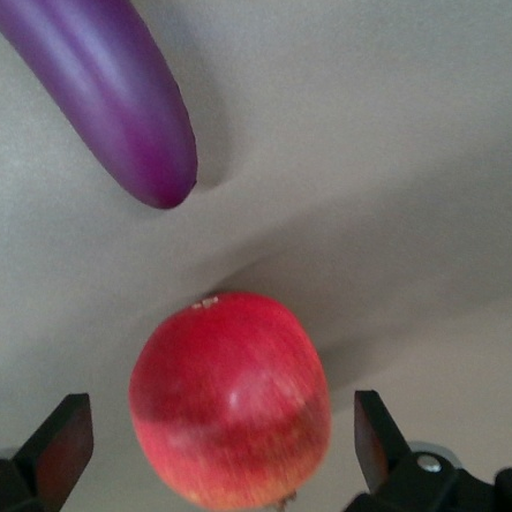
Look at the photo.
Which edge of the image, right or left, is the gripper closer to than the eggplant is? right
Turning the camera which way, right or left, would succeed in moving the eggplant toward the centre of the frame? left
Suppose the image is mirrored top-to-bottom; is the eggplant then positioned higher in it than the red fruit at (231, 399)? no
